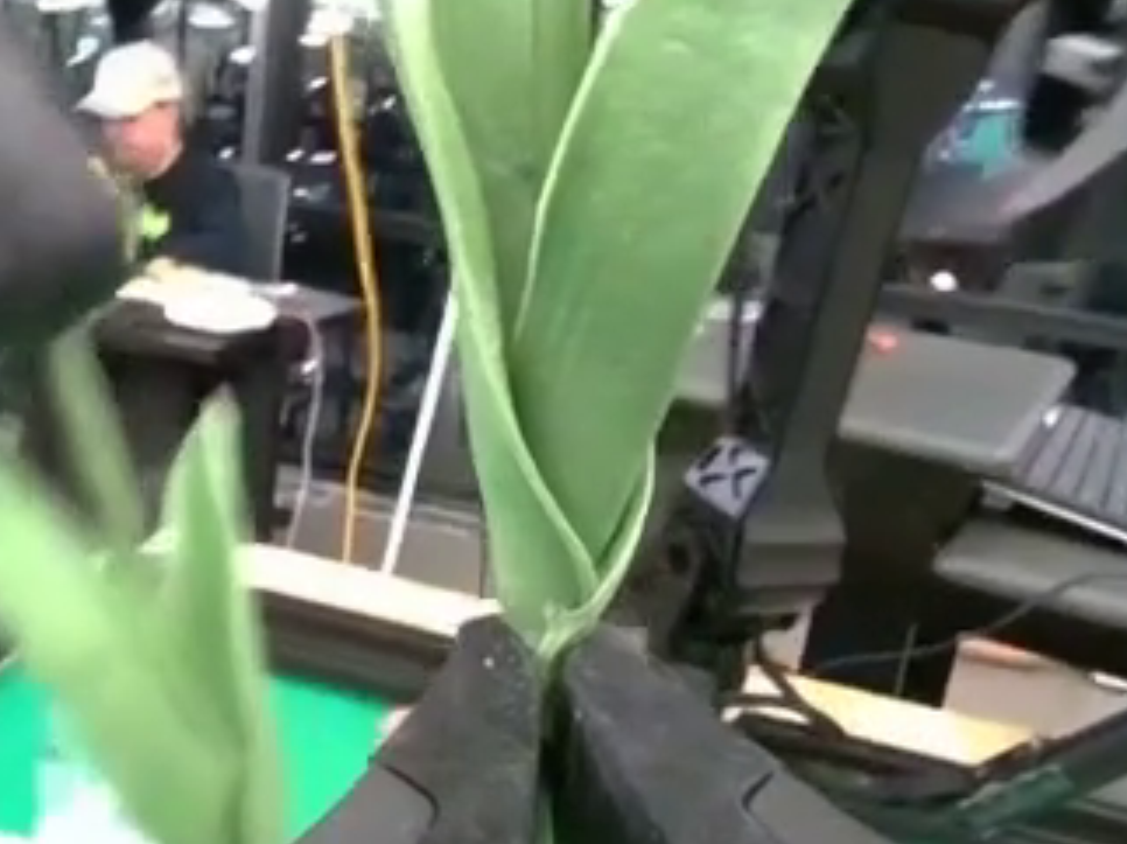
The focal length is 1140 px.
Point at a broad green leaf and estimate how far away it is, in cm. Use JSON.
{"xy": [722, 22], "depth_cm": 9.5}
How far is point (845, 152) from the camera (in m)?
0.483
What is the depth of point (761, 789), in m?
0.072
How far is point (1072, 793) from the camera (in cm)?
53.2
